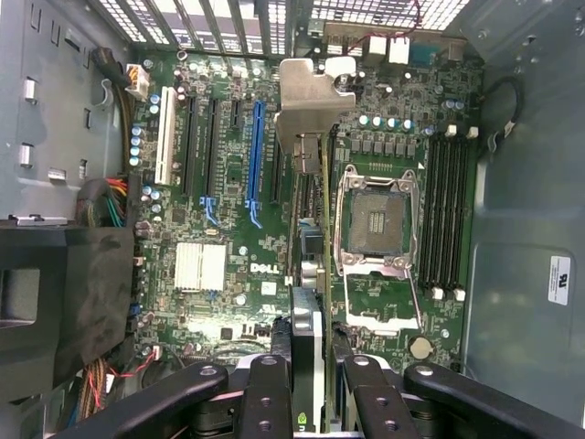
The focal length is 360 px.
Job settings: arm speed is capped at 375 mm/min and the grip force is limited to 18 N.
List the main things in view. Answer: Computer case, green motherboard, CPU socket, expansion slots, cables, gripper, card with metal bracket
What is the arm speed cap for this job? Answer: The arm speed is capped at 375 mm/min.
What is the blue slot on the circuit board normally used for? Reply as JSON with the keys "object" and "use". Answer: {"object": "blue expansion slot", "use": "plugging in an expansion card"}
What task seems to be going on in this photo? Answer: Inserting or removing an expansion card
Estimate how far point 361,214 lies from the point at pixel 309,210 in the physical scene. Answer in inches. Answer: 1.9 in
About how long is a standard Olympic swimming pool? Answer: 50 metres
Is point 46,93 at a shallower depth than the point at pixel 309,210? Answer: yes
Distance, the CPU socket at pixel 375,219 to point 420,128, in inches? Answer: 3.8 in
